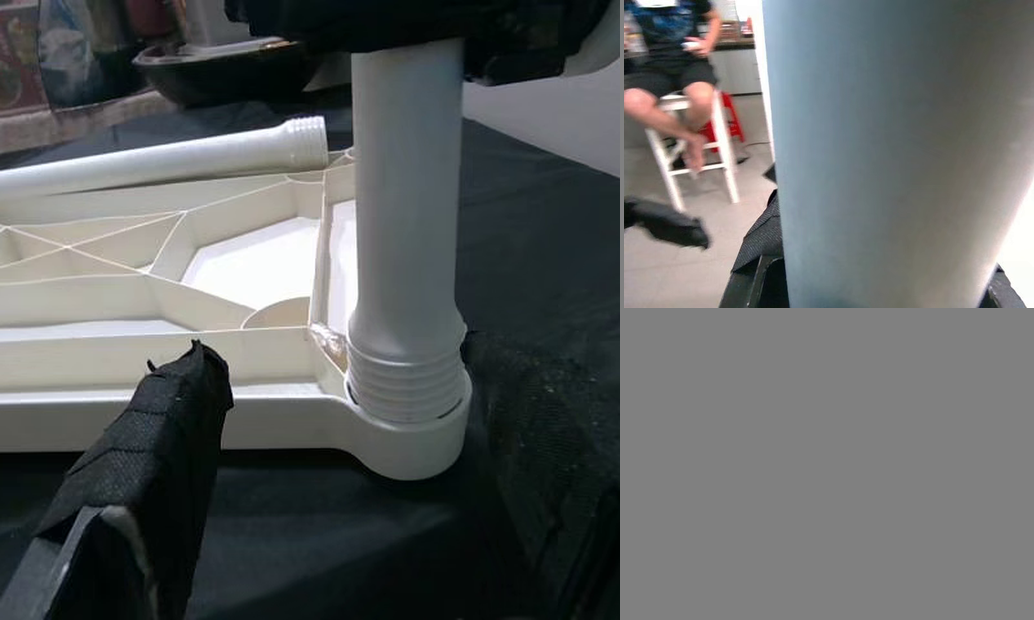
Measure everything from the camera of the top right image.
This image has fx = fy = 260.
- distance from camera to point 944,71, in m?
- Approximately 0.039 meters.
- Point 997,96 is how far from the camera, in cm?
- Approximately 4.0 centimeters.
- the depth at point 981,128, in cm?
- Approximately 4.1 centimeters.
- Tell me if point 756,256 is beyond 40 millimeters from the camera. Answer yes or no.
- Yes.
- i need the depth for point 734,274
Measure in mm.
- Approximately 62 millimeters.
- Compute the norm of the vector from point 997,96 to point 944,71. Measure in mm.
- Approximately 10 millimeters.
